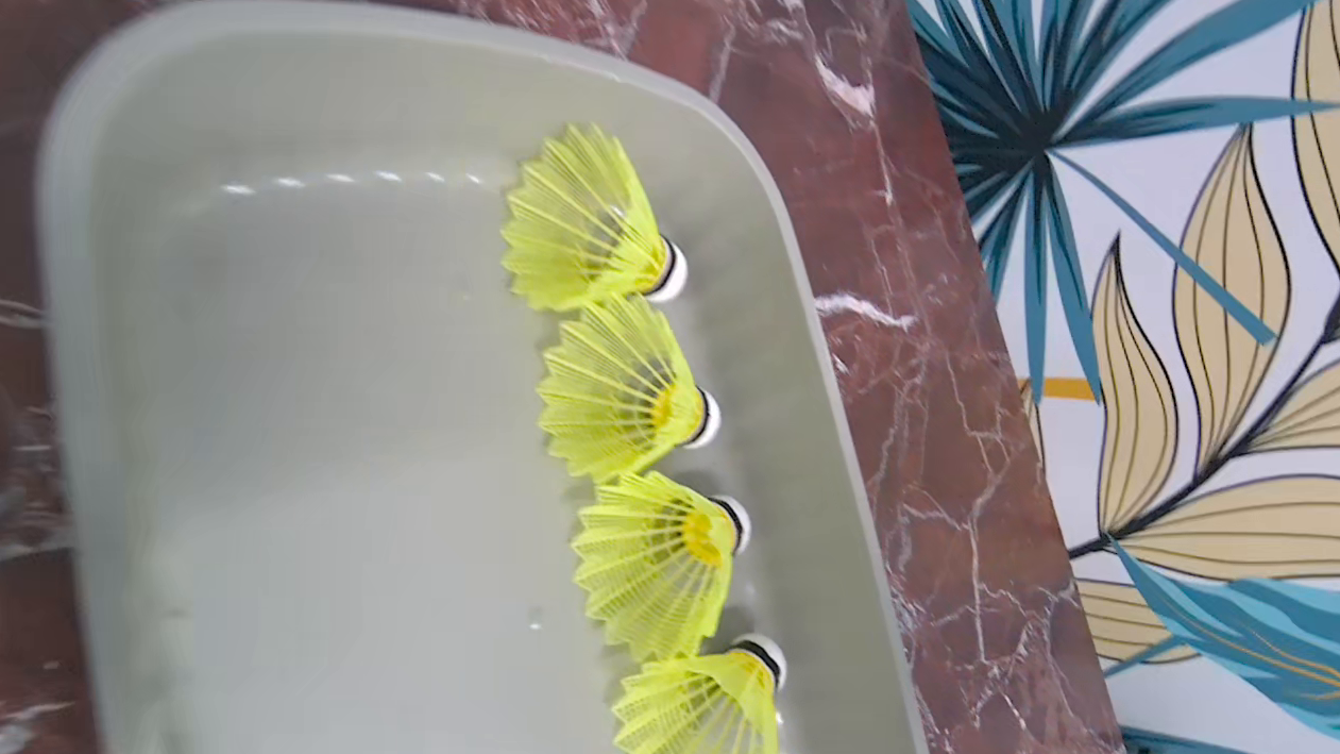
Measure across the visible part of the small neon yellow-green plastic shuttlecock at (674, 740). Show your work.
Real size ~ 6.1 cm
Endpoints: (616, 738), (778, 744)
Apparent size = sqrt((778 - 616)**2 + (744 - 738)**2) = 162 px
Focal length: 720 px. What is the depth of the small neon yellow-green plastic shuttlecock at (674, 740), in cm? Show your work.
Distance = focal length * real size / apparent size = 720 * 6.1 / 162 = 27.1 cm
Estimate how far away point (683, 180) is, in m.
0.309
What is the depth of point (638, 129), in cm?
28.2
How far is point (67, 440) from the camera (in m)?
0.142
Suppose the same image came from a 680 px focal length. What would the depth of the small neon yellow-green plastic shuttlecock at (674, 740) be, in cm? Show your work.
Distance = focal length * real size / apparent size = 680 * 6.1 / 162 = 25.6 cm
